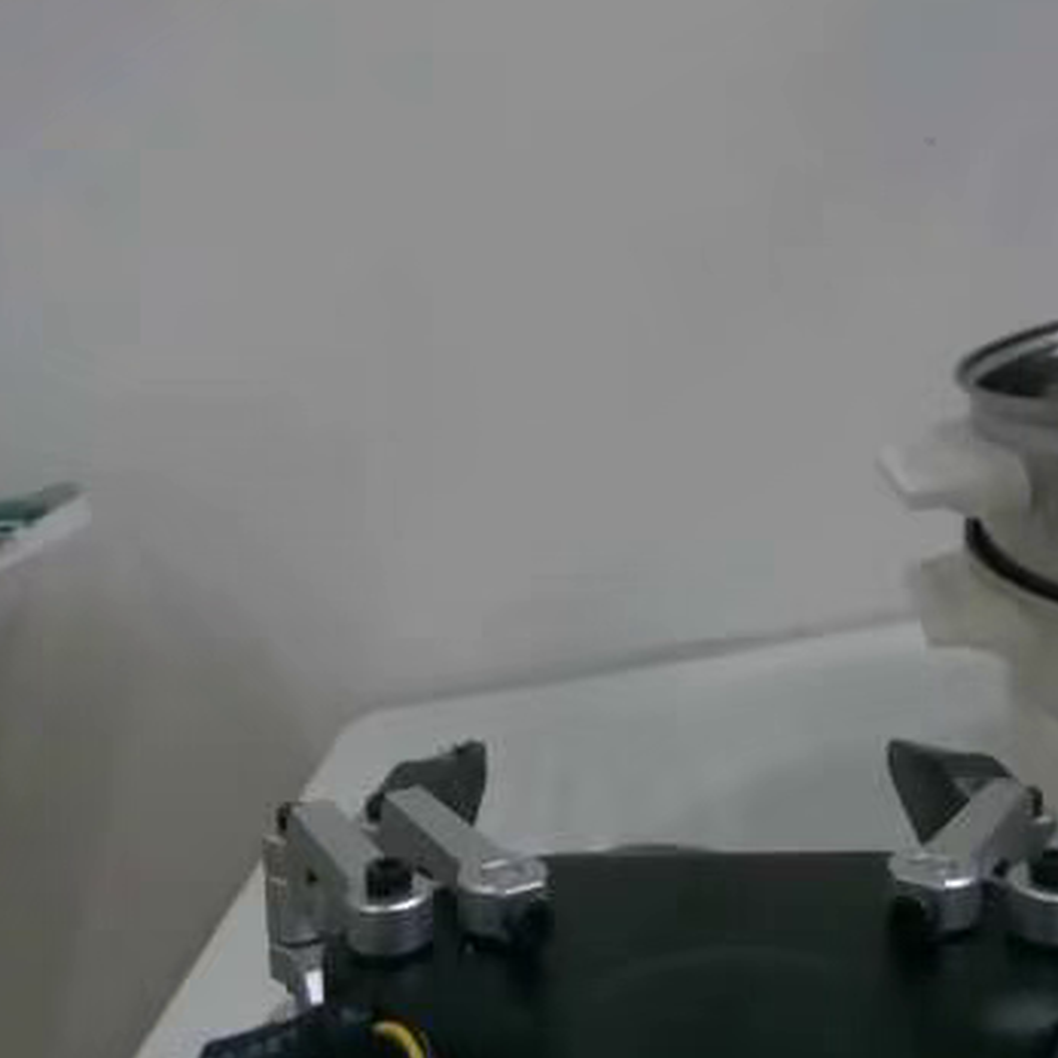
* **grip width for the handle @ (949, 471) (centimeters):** 4.6
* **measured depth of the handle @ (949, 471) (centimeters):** 37.1
